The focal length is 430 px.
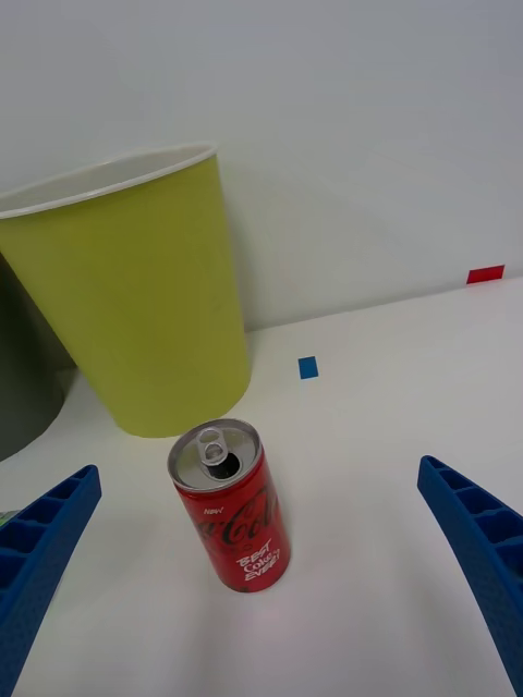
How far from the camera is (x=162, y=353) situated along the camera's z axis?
0.36 meters

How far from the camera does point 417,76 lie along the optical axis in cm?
40.8

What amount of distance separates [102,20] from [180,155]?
12.3cm

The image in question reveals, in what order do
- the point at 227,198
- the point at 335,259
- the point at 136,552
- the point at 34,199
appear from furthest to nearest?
the point at 335,259 > the point at 227,198 > the point at 34,199 > the point at 136,552

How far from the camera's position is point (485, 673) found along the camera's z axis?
0.695 feet

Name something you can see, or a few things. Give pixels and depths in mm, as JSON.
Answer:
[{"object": "red can", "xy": [231, 504], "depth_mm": 219}]

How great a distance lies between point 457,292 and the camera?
52.4 centimetres

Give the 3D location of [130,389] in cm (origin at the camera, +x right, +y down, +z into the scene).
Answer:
(-11.4, 3.5, 37.6)

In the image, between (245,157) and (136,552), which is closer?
(136,552)

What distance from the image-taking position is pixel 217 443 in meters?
0.24

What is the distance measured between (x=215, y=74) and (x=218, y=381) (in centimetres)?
28.8

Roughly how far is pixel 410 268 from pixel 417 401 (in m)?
0.20

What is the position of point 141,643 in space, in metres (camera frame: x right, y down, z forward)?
(-0.072, 0.179, 0.257)

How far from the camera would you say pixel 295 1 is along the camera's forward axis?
14.59 inches

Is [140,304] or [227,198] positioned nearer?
[140,304]

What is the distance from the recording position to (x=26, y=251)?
0.30 meters

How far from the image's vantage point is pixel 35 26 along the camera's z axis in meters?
0.37

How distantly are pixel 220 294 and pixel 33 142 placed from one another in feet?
0.82
